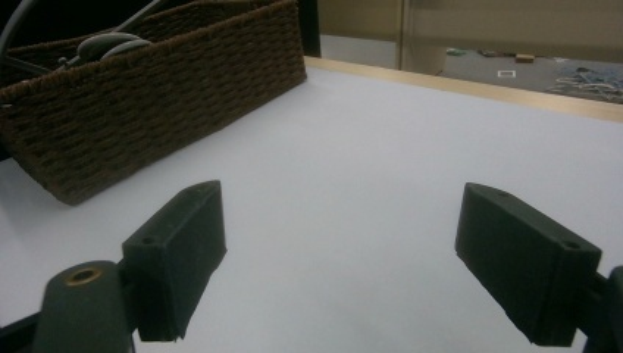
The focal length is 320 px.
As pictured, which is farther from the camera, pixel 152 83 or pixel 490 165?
pixel 152 83

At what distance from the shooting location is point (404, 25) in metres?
1.539

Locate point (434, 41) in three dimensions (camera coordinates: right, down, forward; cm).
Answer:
(58.7, -64.0, 151.4)

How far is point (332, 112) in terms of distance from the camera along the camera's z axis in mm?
419

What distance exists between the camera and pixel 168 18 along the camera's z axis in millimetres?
550

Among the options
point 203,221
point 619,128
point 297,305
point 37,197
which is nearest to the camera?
point 203,221

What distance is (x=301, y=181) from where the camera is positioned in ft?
1.021

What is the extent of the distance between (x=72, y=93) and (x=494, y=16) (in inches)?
59.65

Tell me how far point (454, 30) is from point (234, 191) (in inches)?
58.50

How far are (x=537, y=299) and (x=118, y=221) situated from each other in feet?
1.057

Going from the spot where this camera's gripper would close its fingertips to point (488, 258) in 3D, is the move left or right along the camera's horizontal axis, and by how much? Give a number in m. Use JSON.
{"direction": "right", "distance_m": 0.040}

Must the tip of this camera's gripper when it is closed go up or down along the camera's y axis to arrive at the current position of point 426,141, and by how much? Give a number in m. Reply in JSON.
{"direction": "up", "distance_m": 0.043}

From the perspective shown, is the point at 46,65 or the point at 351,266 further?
the point at 46,65

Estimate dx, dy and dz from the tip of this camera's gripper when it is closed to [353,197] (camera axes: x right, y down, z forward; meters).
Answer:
(0.029, 0.012, 0.170)

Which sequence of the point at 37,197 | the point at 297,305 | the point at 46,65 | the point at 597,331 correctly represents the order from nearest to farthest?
the point at 597,331, the point at 297,305, the point at 37,197, the point at 46,65

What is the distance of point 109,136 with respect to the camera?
1.065 ft

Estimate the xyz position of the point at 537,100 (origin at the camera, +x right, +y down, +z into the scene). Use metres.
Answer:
(0.298, -0.099, 0.417)

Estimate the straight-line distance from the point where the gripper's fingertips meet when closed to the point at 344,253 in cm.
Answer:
13.3

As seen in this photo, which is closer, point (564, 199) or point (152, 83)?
point (564, 199)

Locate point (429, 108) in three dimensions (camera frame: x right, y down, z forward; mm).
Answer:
(149, -85, 399)

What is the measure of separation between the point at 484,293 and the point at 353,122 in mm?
244

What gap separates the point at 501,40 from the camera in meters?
1.329

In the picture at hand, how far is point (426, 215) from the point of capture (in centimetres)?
25.5

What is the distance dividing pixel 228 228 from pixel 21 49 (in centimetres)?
40.9

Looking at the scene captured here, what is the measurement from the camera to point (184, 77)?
36.6 centimetres

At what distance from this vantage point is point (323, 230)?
0.256 metres

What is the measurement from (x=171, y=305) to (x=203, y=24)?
631 mm
